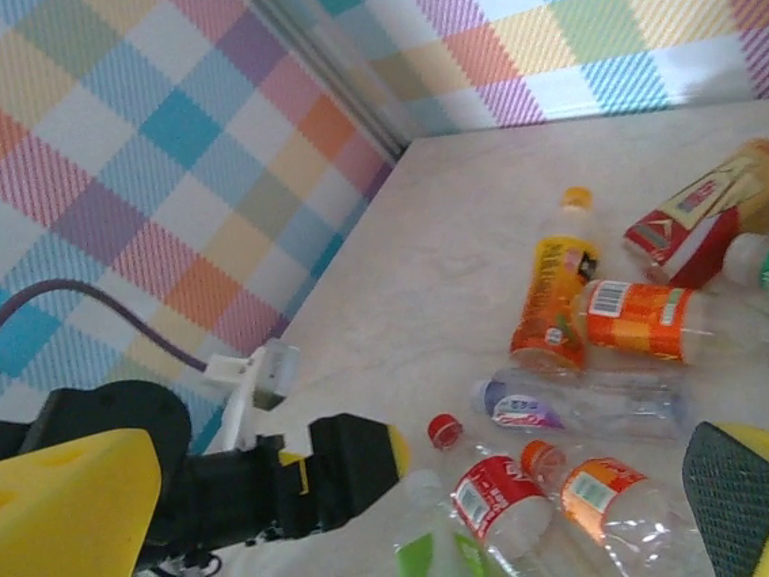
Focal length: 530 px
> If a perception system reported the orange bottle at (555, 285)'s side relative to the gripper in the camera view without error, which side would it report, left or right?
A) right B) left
A
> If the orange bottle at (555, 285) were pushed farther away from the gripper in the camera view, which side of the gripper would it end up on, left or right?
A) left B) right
B
